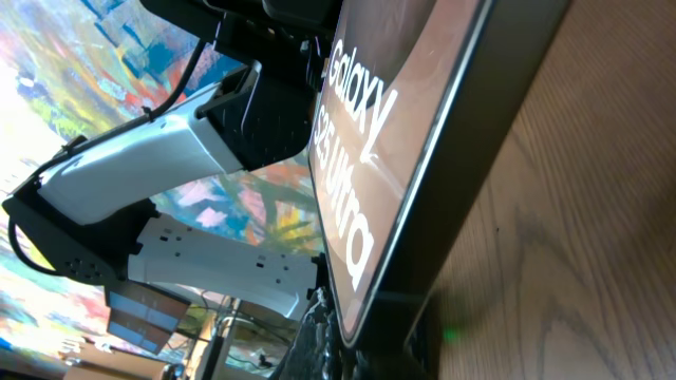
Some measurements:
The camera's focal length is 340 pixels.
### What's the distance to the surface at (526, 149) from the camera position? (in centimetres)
Estimated at 42.9 cm.

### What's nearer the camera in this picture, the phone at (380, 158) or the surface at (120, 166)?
The phone at (380, 158) is closer.

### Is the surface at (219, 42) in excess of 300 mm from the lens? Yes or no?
No.

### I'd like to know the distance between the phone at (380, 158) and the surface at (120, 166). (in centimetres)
Roughly 26.7 cm.

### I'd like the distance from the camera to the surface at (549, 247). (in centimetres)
The surface at (549, 247) sits about 34.5 cm away.

